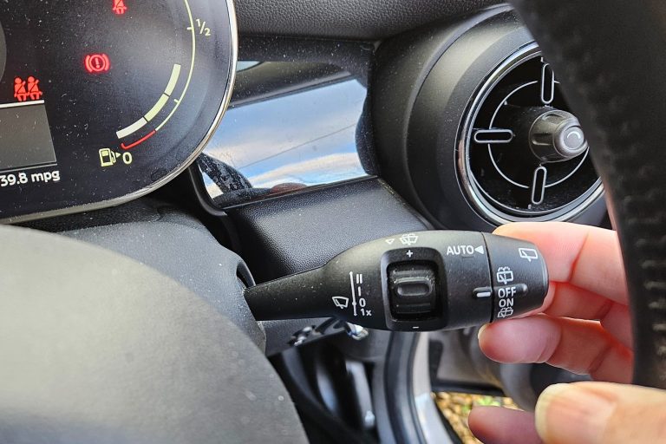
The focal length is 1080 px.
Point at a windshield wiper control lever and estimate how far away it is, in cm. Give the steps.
Location: (414, 283)
Endpoints: (247, 298), (546, 272)
Size in pixels = √((546 - 247)² + (298 - 272)²) = 300 px
Physical size ≈ 11.3 cm
Depth = focal length · physical size / size in pixels = 1080 · 11.3 / 300 = 40.7 cm
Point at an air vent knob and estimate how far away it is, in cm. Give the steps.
Location: (557, 136)
Endpoints: (531, 125), (586, 149)
Size in pixels = √((586 - 531)² + (149 - 125)²) = 60 px
Physical size ≈ 2.9 cm
Depth = focal length · physical size / size in pixels = 1080 · 2.9 / 60 = 52.2 cm
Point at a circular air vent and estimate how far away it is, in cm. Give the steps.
Location: (525, 147)
Endpoints: (508, 59), (539, 218)
Size in pixels = √((539 - 508)² + (218 - 59)²) = 162 px
Physical size ≈ 8.2 cm
Depth = focal length · physical size / size in pixels = 1080 · 8.2 / 162 = 54.7 cm
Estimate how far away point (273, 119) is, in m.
0.511
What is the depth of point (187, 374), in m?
0.326
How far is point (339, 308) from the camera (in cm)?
41.4
